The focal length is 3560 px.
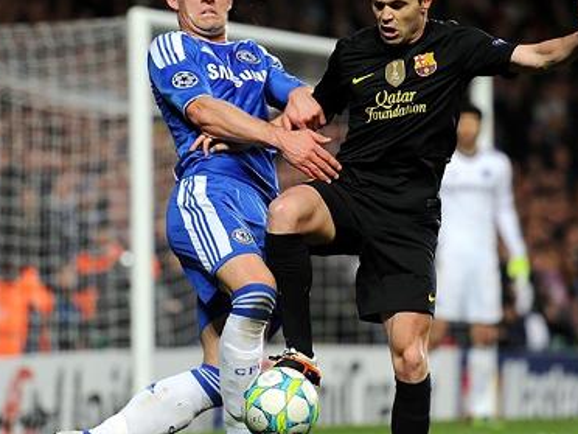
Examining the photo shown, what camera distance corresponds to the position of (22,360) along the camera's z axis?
85.9 feet

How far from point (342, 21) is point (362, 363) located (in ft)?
42.0

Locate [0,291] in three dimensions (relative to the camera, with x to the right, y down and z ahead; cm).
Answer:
(-221, 57, 2738)

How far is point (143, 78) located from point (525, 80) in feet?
71.1

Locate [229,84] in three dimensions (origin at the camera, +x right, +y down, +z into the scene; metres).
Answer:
(-0.24, -0.52, 14.14)

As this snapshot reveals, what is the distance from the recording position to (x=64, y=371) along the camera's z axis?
87.3 ft

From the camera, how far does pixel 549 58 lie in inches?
538

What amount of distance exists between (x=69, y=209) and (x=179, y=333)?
5.15ft

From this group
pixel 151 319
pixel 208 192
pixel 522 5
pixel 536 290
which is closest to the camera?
pixel 208 192

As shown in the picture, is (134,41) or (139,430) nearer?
(139,430)

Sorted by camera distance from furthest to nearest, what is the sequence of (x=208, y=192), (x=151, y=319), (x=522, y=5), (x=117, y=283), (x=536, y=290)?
(x=522, y=5) → (x=536, y=290) → (x=117, y=283) → (x=151, y=319) → (x=208, y=192)

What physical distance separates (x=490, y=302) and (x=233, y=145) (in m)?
14.1

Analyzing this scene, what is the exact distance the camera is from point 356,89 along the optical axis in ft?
46.6

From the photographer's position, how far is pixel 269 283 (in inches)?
525

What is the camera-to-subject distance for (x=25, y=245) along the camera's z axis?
2809cm

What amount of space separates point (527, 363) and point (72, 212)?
625 cm

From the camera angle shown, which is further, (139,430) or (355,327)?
(355,327)

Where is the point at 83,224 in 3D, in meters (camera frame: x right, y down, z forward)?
(-1.66, 0.06, 28.74)

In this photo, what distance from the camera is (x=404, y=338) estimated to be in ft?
45.0

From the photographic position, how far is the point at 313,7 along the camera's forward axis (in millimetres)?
43151

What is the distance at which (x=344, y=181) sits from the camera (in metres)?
14.2

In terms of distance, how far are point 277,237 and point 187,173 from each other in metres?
0.61

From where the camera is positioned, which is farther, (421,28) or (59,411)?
(59,411)
